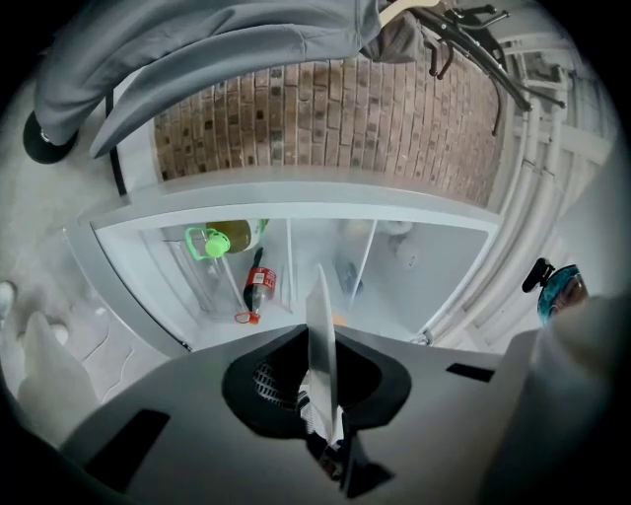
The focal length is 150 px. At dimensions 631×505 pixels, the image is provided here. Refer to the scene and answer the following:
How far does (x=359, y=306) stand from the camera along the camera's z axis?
0.535 m

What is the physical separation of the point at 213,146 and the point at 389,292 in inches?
38.29

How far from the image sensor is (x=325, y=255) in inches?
28.37

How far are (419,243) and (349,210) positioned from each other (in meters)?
0.393

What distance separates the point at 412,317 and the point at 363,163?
67.4 cm

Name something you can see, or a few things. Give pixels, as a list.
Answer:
- plate [320, 324]

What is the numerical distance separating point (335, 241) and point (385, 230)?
0.824 ft

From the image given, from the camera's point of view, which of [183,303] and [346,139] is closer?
[183,303]

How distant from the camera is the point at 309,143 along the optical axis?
54.8 cm

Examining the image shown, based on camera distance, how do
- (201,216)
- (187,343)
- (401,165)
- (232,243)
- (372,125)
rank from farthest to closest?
1. (401,165)
2. (372,125)
3. (187,343)
4. (232,243)
5. (201,216)

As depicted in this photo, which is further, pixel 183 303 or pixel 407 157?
pixel 407 157

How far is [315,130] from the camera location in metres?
0.520

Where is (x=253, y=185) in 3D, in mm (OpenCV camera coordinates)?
(-63, -68, 139)

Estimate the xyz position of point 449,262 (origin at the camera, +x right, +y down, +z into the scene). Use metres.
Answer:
(0.354, 0.029, 0.317)

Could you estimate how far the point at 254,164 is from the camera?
0.559 m

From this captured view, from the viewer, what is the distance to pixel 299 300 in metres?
0.548

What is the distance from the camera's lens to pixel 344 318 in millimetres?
495

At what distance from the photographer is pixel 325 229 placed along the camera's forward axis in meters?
0.642
